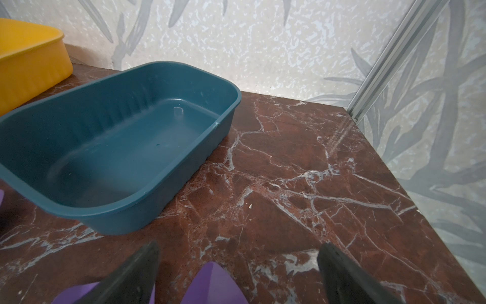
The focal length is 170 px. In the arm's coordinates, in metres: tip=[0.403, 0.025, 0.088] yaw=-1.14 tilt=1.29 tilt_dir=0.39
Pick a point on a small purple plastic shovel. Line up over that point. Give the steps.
Small purple plastic shovel: pixel (213, 284)
Going straight down, the gripper lands at: (227, 284)
Gap right in the image ≈ -0.013 m
Gap up in the image ≈ -0.001 m
Image right, in the arm's axes = (cos(yaw), sin(yaw)) = (cos(-1.14), sin(-1.14)) = (0.418, -0.909)
Image up, in the arm's axes = (-sin(yaw), cos(yaw)) = (0.909, 0.418)
Move = gap right * image right + gap up * image up = -0.013 * (0.418, -0.909) + (-0.001) * (0.909, 0.418) = (-0.006, 0.011) m
New position = tip + move = (0.403, 0.025) + (-0.006, 0.011) = (0.397, 0.036) m
Distance to move = sqrt((-0.006)^2 + 0.011^2) = 0.013 m
Already lined up (within 0.02 m)? 0.013 < 0.02, so yes
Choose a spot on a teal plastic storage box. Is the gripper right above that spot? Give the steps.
Teal plastic storage box: pixel (147, 213)
Going straight down, the gripper lands at: (227, 284)
Gap right in the image ≈ -0.076 m
Gap up in the image ≈ 0.040 m
Image right, in the arm's axes = (cos(yaw), sin(yaw)) = (cos(-1.14), sin(-1.14)) = (0.418, -0.909)
Image up, in the arm's axes = (-sin(yaw), cos(yaw)) = (0.909, 0.418)
Move = gap right * image right + gap up * image up = -0.076 * (0.418, -0.909) + 0.040 * (0.909, 0.418) = (0.005, 0.086) m
New position = tip + move = (0.403, 0.025) + (0.005, 0.086) = (0.408, 0.111) m
Distance to move = sqrt(0.005^2 + 0.086^2) = 0.086 m
Lined up (within 0.02 m)? 0.086 >= 0.02, so no
